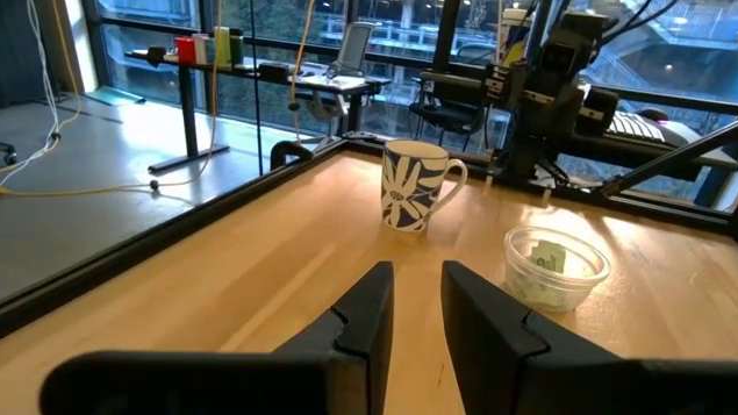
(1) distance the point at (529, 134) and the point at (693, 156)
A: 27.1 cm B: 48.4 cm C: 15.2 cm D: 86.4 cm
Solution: A
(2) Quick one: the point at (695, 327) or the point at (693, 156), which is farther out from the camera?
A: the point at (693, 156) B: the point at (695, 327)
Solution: A
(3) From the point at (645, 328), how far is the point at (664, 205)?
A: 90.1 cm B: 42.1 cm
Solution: B
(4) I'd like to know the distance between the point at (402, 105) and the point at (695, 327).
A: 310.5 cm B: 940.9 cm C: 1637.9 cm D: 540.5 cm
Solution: A
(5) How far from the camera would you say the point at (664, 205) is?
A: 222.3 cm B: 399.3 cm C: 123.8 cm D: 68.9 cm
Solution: D
